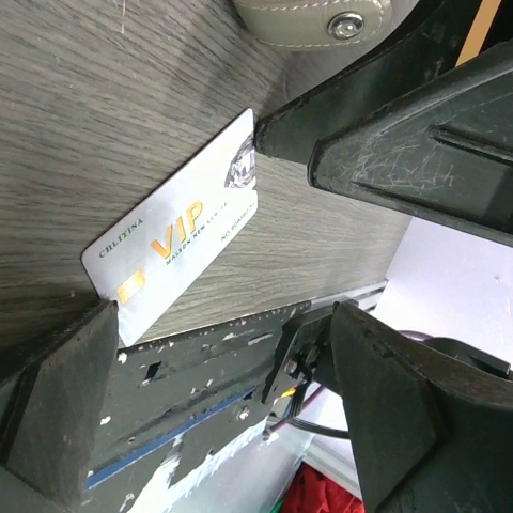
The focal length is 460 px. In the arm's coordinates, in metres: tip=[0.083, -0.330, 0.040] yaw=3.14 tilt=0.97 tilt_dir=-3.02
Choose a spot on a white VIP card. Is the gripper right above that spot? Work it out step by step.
White VIP card: pixel (154, 251)
Going straight down, the gripper lands at: (150, 276)
Offset right in the picture ≈ 0.003 m
Offset up in the picture ≈ 0.010 m
Picture right, in the arm's axes = (cos(yaw), sin(yaw)) = (cos(3.14), sin(3.14)) = (-1.000, 0.002)
Picture up, in the arm's axes = (-sin(yaw), cos(yaw)) = (-0.002, -1.000)
Move = offset right × picture right + offset up × picture up = 0.003 × (-1.000, 0.002) + 0.010 × (-0.002, -1.000) = (-0.003, -0.010) m
Target = tip + move = (0.083, -0.330) + (-0.003, -0.010) = (0.080, -0.340) m
Length of the move = √((-0.003)² + (-0.010)²) = 0.010 m
Lined up (within 0.02 m)? 0.010 < 0.02, so yes
